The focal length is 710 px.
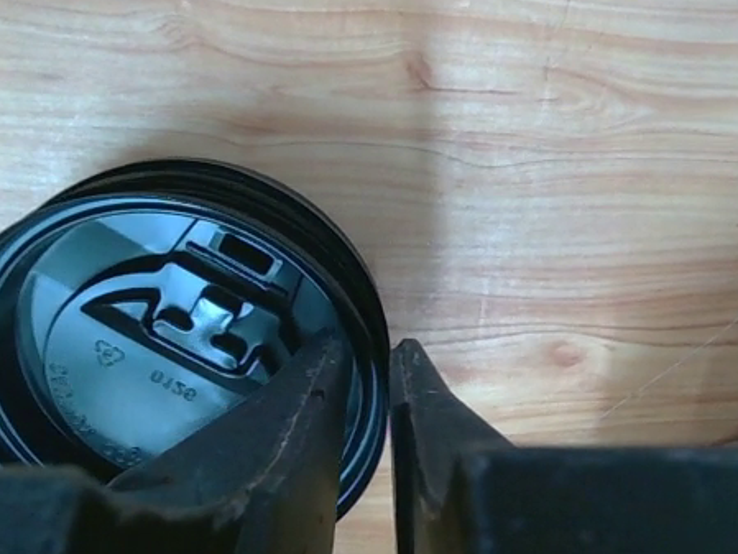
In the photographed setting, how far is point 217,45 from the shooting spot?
0.15 metres

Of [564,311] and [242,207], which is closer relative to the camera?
[242,207]

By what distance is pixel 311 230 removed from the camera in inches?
5.86

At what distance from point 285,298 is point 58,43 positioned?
0.08 metres

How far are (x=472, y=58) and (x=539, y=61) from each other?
15 millimetres

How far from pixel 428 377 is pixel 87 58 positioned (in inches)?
4.13

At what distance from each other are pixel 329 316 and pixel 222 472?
72mm

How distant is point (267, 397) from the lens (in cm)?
10.7

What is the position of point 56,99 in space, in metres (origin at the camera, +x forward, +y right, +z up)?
(0.160, -0.070, 0.040)

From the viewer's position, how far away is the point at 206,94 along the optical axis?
160 millimetres

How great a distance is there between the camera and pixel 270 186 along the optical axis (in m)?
0.15

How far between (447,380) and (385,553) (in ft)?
0.21

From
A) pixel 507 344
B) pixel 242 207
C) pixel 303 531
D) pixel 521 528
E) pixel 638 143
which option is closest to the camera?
pixel 521 528

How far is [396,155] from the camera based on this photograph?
0.17 m

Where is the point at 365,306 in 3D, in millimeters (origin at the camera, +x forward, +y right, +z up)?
(146, -1, -6)

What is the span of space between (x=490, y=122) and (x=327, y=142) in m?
0.04

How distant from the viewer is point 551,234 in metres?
0.17

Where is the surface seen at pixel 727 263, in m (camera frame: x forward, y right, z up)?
(0.177, 0.092, 0.003)

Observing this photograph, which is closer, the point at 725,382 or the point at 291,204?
the point at 291,204

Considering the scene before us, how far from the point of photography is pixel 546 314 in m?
0.18

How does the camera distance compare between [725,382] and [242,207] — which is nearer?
[242,207]

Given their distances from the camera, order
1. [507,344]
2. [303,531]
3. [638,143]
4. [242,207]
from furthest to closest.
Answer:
1. [507,344]
2. [638,143]
3. [242,207]
4. [303,531]

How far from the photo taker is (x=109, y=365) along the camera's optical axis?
0.16 metres
